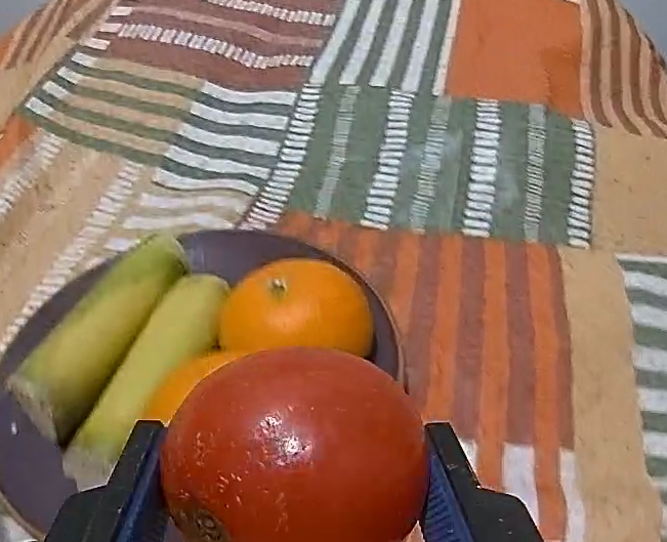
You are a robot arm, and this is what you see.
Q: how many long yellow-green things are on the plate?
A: two
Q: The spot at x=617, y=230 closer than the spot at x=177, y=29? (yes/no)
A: yes
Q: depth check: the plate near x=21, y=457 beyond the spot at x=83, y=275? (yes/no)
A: no
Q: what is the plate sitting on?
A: a patterned patchwork cloth
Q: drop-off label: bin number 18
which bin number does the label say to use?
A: bin 18
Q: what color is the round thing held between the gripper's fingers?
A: red
